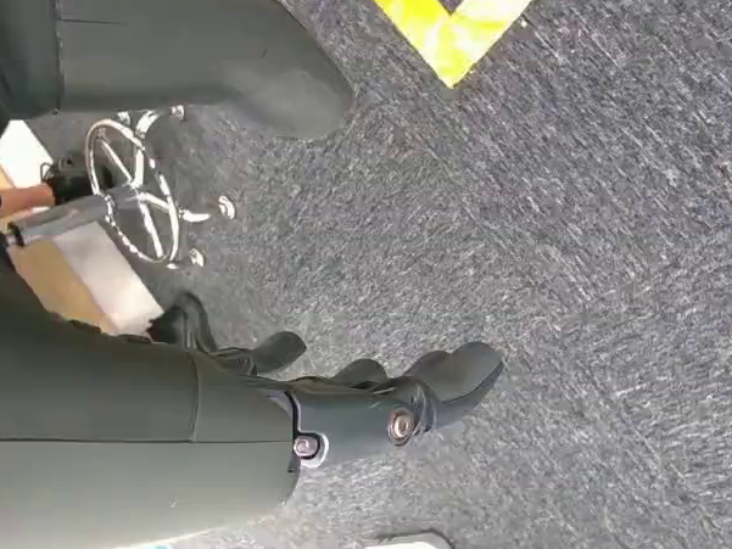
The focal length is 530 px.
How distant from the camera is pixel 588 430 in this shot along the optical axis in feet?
2.369

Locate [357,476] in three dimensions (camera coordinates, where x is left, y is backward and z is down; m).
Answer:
(0.019, -1.113, 0.429)

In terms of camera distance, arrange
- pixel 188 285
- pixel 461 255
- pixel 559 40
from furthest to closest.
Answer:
pixel 188 285, pixel 461 255, pixel 559 40

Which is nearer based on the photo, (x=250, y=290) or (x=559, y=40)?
(x=559, y=40)

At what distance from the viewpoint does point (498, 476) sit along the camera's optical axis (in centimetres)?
86.5

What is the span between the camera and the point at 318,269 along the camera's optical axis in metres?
0.917

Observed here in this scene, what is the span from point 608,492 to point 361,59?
69.0 cm

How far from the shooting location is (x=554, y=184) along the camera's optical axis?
607 millimetres

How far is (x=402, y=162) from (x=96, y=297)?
3.111 feet

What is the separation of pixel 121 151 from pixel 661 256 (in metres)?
1.022

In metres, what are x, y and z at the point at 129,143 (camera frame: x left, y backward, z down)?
(0.488, -1.074, -0.272)

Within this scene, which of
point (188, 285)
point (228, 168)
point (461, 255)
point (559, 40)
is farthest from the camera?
point (188, 285)

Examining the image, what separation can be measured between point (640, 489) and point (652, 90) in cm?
52.1

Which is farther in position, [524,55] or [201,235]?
[201,235]

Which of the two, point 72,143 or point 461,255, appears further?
point 72,143

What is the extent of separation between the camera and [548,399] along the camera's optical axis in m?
0.741

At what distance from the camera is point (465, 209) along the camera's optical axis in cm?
69.1

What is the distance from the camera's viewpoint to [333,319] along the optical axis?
94.8 cm

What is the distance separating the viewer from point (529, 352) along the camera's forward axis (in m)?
0.727

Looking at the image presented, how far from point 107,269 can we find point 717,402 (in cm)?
126.3

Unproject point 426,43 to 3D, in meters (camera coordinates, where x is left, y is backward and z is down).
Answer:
(-0.072, -0.629, -0.276)

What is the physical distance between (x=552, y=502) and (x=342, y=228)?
539 mm

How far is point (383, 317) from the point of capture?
870 mm
